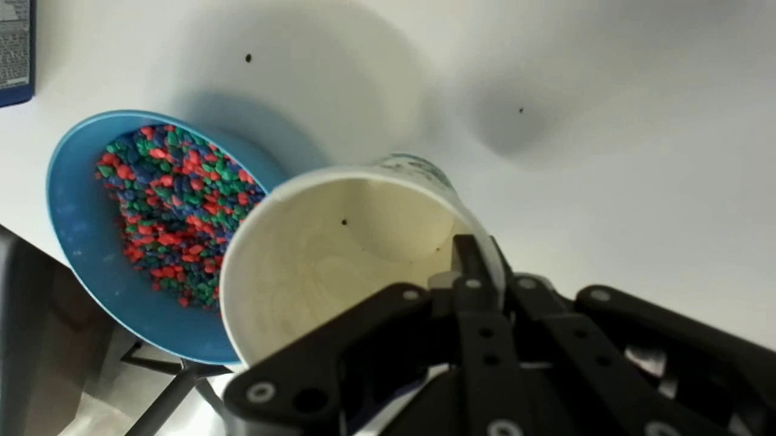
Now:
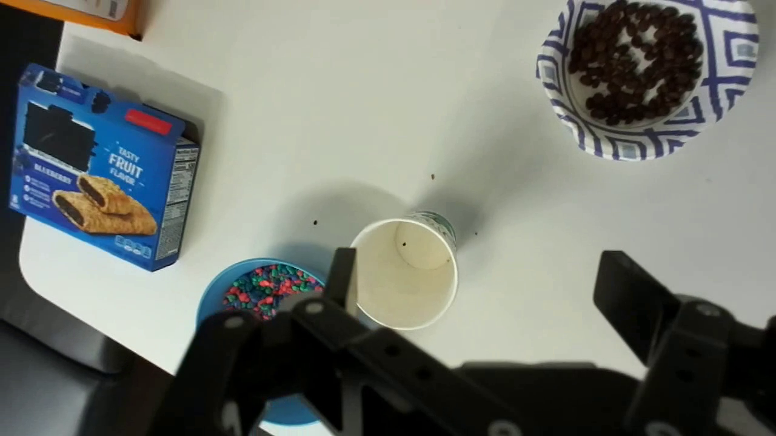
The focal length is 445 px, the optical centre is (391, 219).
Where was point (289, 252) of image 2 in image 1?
[207, 104]
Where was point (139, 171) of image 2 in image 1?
out of view
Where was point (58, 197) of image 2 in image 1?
out of view
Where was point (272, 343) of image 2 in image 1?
on the gripper
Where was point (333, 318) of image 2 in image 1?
on the gripper
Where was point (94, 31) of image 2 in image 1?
out of view
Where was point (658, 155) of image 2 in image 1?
out of view
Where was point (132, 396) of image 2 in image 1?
hidden
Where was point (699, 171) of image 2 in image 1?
out of view
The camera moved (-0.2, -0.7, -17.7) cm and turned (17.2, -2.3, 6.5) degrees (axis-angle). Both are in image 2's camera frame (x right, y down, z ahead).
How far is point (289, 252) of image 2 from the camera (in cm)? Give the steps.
Same point in image 1: (207, 104)
Lens distortion: small
With the camera's turn undone = (207, 104) rotated by (-17.2, 2.3, -6.5) degrees = (228, 260)
Shift in x = 228 − 289 = -61 px
Pixels from centre = 228 − 391 = -163 px
Depth = (focal length × move right − pixels from centre × move ahead) ÷ shift = (445 × (-0.2) − (-163) × (-17.7)) ÷ (-61) = (-89 − 2885.1) ÷ (-61) = -2974.1 ÷ (-61) = 48.8 cm
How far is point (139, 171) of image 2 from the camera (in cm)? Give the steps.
Same point in image 1: out of view, so can't triangulate
Depth by eye ≈ 45.8 cm
